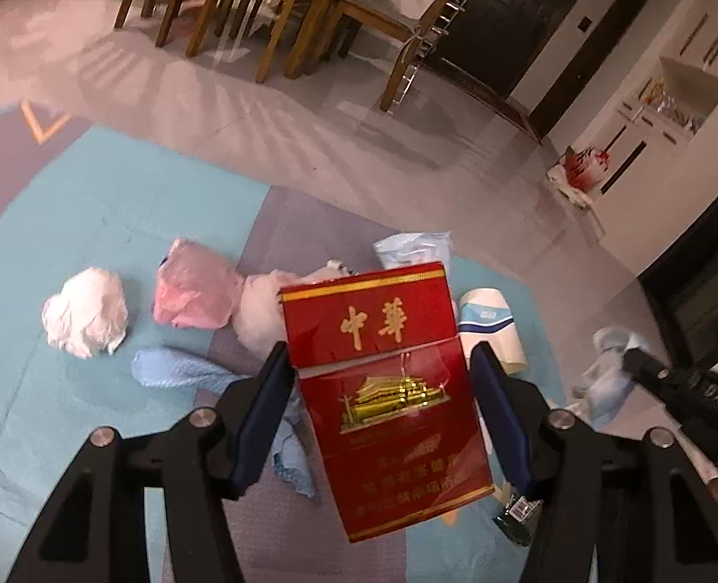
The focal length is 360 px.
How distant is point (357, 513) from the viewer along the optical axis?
0.355 ft

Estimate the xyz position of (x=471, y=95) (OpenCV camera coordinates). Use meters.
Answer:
(1.028, -1.798, 2.873)

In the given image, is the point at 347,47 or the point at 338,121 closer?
the point at 338,121

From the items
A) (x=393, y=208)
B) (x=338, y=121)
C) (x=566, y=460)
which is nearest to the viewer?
(x=566, y=460)

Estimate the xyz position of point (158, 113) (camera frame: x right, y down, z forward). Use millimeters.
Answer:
(-631, -530, 899)

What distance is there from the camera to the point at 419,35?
1301 millimetres

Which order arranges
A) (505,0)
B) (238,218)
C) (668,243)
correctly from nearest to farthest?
(238,218)
(668,243)
(505,0)

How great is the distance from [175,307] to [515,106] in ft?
14.888

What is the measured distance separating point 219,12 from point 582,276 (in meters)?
2.301

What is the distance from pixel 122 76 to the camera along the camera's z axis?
92.8 centimetres

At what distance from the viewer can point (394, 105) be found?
5.705 feet

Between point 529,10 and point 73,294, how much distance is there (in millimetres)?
4691

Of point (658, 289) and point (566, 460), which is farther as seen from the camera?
point (658, 289)

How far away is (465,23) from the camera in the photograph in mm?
3153

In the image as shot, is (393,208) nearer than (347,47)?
Yes

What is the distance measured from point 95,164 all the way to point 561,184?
2657 mm

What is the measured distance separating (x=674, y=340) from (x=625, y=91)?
201.1cm

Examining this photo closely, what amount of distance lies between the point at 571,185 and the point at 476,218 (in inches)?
59.92

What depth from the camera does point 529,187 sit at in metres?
1.923

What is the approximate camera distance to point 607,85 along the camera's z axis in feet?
7.316

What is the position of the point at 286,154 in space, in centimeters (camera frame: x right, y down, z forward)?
(-22.7, -41.6, 104.0)

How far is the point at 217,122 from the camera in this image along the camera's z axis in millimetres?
995

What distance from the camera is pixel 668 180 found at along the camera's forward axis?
4.917ft
